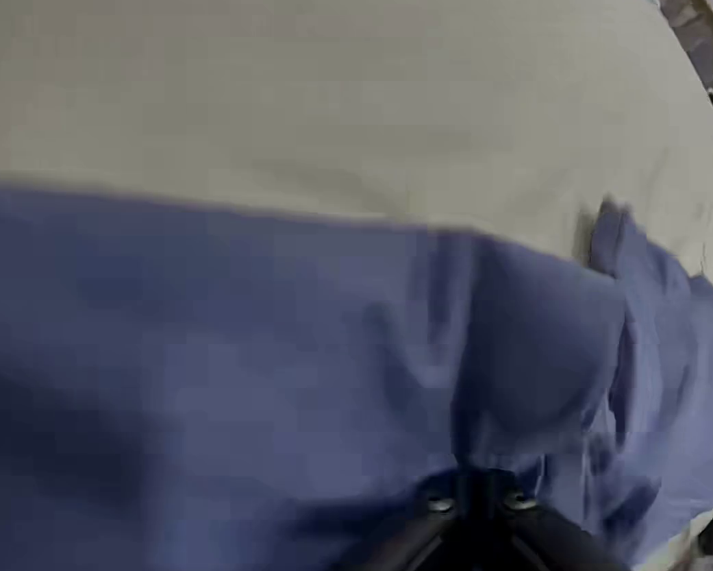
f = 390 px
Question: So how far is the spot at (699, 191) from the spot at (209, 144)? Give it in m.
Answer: Best guess: 0.434m.

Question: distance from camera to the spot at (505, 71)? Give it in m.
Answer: Roughly 0.174m from the viewpoint.

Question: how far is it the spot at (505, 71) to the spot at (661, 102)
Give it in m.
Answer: It comes to 0.313m.

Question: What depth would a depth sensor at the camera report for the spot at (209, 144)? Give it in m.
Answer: Around 0.102m.

